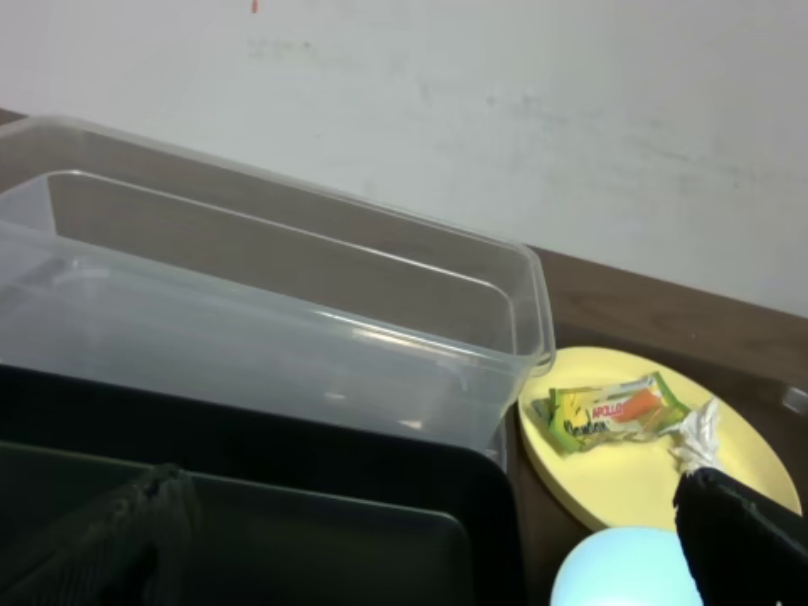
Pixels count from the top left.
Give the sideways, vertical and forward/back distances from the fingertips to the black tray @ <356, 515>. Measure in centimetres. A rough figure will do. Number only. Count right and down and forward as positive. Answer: [-4, 14, 13]
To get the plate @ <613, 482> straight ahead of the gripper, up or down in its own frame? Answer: down
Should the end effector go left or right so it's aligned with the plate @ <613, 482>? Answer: right
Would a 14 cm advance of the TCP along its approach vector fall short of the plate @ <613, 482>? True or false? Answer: True.
